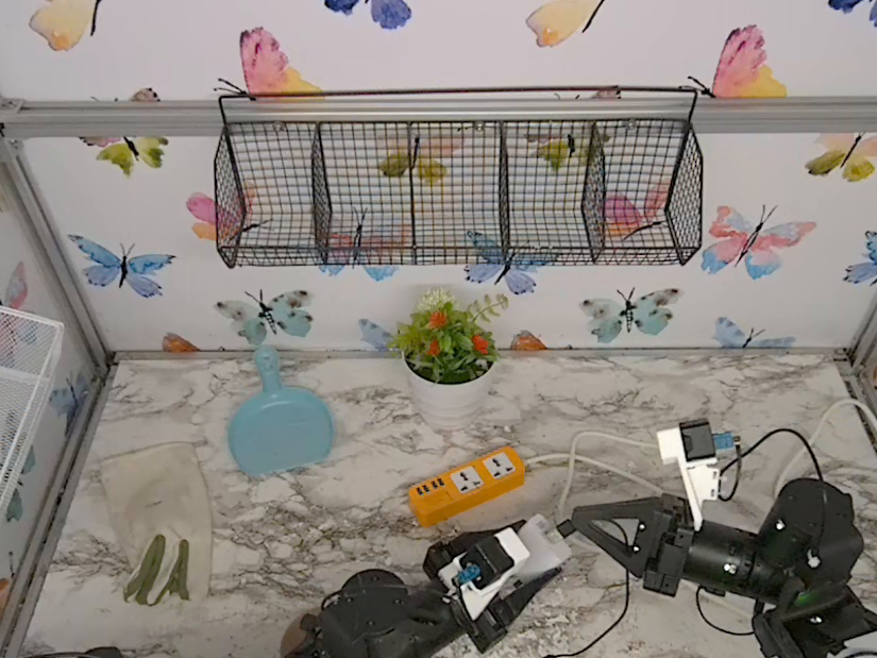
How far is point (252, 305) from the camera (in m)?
1.20
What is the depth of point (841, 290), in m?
1.17
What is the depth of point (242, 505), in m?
1.06
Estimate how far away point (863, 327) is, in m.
1.22
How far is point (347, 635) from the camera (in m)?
0.61
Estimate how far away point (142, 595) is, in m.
0.95
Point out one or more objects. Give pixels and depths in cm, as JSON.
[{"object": "orange power strip", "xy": [501, 471], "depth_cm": 105.8}, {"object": "potted plant white pot", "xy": [445, 406], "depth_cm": 110.3}, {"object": "beige cloth glove", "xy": [153, 491], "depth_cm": 106.4}, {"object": "blue plastic dustpan", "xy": [275, 429], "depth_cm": 113.1}]
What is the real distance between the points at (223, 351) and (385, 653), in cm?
75.4
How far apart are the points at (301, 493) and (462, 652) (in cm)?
30.8
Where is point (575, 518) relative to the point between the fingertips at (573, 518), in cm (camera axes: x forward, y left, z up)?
-0.4, -0.1, 0.0
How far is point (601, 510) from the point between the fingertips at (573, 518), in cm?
2.8
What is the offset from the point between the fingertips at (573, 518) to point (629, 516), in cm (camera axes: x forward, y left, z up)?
-2.7, -4.5, 0.5
